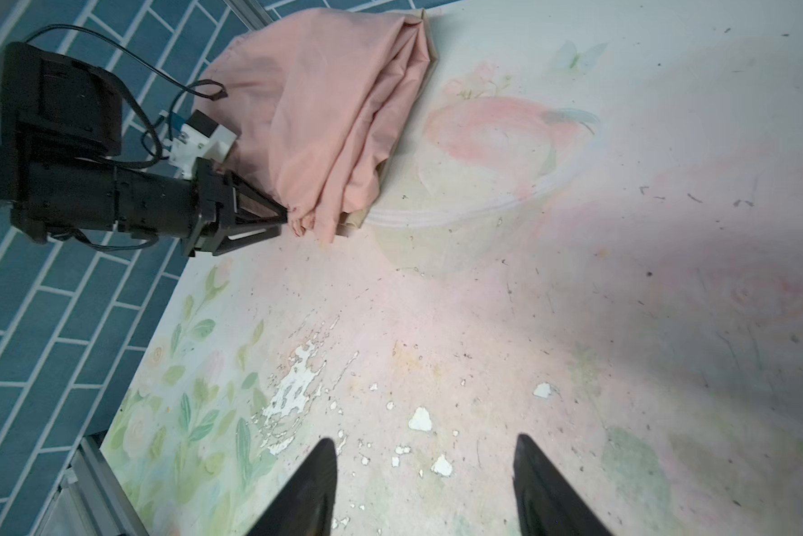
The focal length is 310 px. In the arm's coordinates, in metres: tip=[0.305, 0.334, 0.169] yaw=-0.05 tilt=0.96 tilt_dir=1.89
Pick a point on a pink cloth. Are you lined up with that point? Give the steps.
Pink cloth: pixel (323, 78)
Going straight down, the gripper lands at: (512, 428)
Offset right in the image ≈ -0.143 m
Offset up in the image ≈ 0.320 m
Image right, in the arm's axes = (cos(yaw), sin(yaw)) = (cos(-0.05), sin(-0.05)) = (0.999, -0.050)
Image up, in the arm's axes = (-sin(yaw), cos(yaw)) = (0.050, 0.999)
Move = offset right · image right + offset up · image up = -0.143 · (0.999, -0.050) + 0.320 · (0.050, 0.999) = (-0.127, 0.327) m
Goal = tip + move = (0.305, 0.334) + (-0.127, 0.327) = (0.178, 0.661) m
Distance to move = √((-0.127)² + 0.327²) = 0.351 m
Lined up (within 0.02 m)? 0.351 ≥ 0.02, so no
